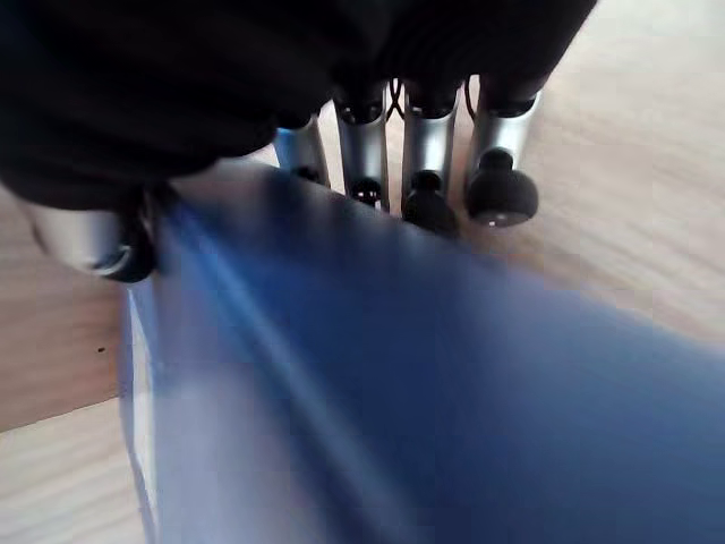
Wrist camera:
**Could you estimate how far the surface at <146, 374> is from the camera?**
4.7 inches

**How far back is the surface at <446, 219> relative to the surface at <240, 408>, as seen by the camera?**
2.2 inches

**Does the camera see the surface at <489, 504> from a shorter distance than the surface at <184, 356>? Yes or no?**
yes

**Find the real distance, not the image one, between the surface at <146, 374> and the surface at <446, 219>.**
4.4 inches

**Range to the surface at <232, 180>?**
3.7 inches

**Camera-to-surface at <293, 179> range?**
3.8 inches

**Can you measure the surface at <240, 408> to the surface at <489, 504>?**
1.6 inches

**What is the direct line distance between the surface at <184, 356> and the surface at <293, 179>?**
2.1 inches

